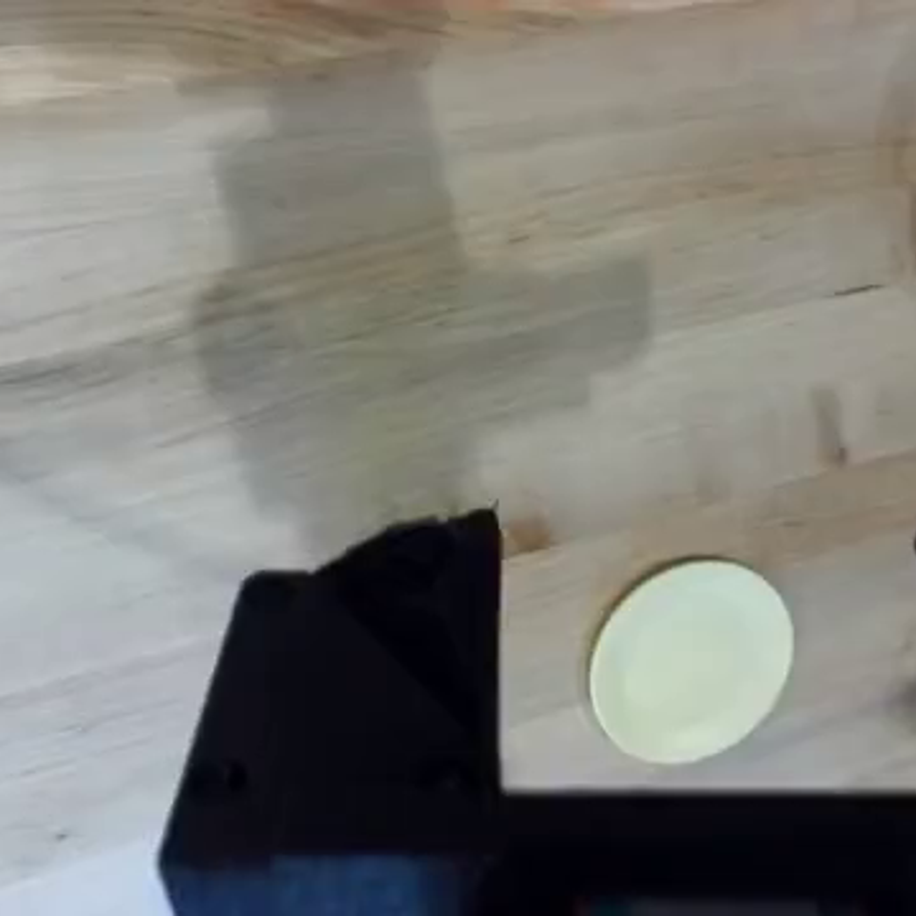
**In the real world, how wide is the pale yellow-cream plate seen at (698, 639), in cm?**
11.4

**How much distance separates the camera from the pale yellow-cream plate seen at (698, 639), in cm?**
48.3

